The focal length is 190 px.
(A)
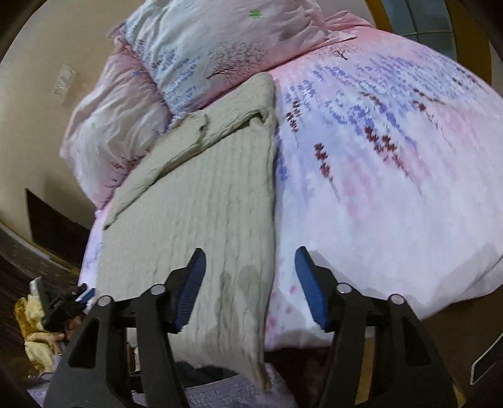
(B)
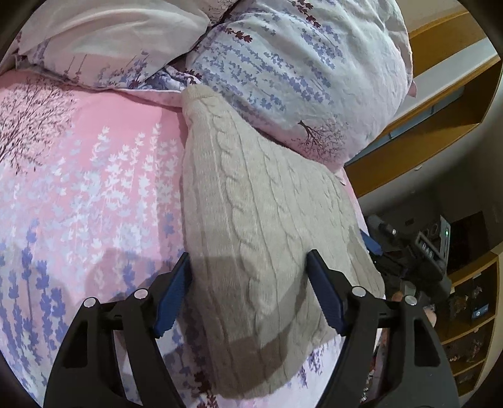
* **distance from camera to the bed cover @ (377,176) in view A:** 11.8 cm
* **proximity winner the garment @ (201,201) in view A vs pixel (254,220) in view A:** Pixel (254,220) in view A
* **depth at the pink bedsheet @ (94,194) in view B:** 8.9 cm
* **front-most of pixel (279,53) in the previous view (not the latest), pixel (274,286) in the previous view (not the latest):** Pixel (274,286) in the previous view (not the latest)
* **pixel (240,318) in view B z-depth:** 8.4 cm
